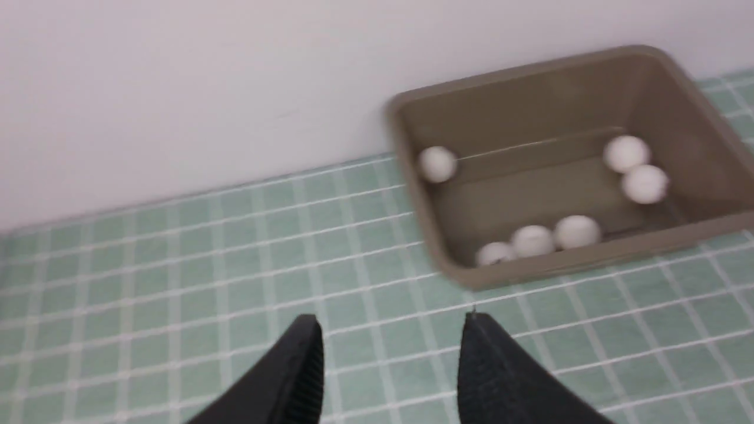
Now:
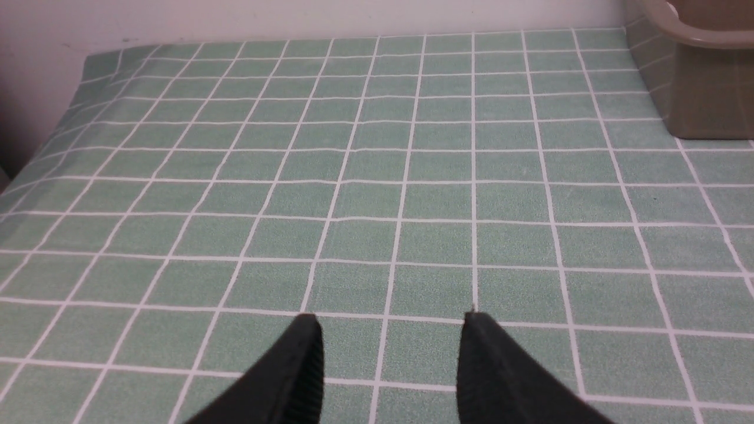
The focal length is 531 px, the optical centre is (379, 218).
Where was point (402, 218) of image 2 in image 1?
out of view
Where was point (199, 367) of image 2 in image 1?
out of view
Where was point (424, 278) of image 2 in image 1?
out of view
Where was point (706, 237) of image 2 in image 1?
hidden
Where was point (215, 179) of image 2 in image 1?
out of view
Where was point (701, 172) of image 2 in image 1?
hidden
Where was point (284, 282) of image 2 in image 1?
out of view
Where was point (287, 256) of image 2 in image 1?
out of view
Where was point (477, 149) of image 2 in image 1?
hidden
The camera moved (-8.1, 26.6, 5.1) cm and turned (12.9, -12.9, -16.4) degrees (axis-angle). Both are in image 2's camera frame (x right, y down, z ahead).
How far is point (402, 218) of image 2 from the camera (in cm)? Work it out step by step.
Same point in image 1: out of view, so can't triangulate
Depth ≈ 35.1 cm
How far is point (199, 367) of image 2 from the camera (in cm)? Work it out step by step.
Same point in image 1: out of view, so can't triangulate
Depth ≈ 27.9 cm
